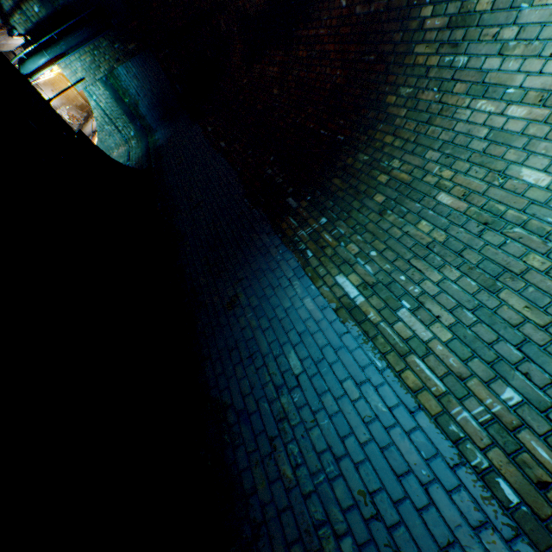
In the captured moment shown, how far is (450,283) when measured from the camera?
6.74 feet

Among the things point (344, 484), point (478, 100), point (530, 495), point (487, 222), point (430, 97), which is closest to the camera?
point (530, 495)

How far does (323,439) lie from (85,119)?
94.2ft

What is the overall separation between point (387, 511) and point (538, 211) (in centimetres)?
211

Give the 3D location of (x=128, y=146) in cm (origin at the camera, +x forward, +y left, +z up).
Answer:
(971, 520, 457)

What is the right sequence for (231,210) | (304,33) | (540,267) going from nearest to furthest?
(540,267)
(231,210)
(304,33)

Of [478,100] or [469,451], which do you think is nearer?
[469,451]

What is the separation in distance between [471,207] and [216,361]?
253 cm

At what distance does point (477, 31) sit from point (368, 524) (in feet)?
12.0

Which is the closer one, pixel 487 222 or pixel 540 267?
pixel 540 267

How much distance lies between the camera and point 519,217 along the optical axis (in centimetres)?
194

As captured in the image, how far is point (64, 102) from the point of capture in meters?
21.4

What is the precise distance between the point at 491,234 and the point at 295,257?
168 centimetres

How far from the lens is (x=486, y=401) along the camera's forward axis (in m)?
1.60

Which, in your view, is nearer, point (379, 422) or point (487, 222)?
point (379, 422)

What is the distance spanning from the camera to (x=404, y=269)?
7.57 feet

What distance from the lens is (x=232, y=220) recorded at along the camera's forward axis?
3.99 m

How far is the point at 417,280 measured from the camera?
2.20 meters

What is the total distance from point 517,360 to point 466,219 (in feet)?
3.60

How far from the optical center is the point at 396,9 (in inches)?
117

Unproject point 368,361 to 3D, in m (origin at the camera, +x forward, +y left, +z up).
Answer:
(2.02, -0.68, -0.63)

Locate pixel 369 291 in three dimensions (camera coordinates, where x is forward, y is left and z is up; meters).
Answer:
(2.35, -0.80, -0.14)

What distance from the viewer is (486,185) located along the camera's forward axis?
2.15 m
